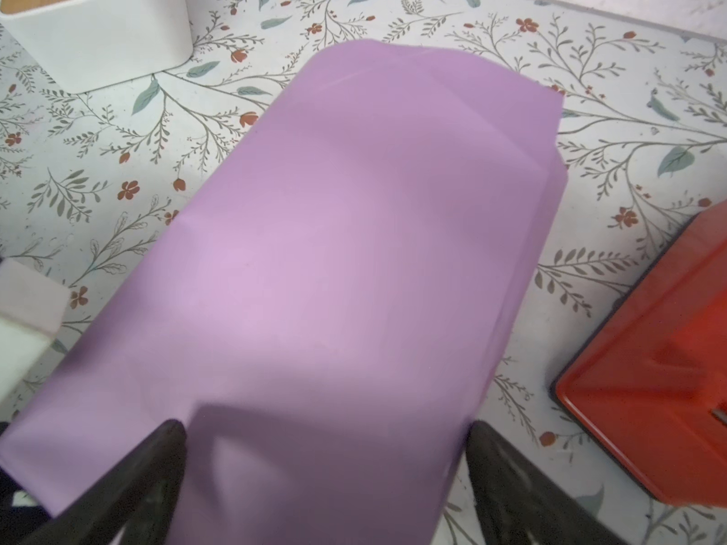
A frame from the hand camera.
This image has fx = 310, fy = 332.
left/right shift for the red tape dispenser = right: 5 inches
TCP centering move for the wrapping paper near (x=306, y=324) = left: 0 inches, up: 1 inch
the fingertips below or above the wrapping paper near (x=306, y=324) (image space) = below
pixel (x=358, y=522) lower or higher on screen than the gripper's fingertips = lower
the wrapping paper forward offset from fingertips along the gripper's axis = 1 inch
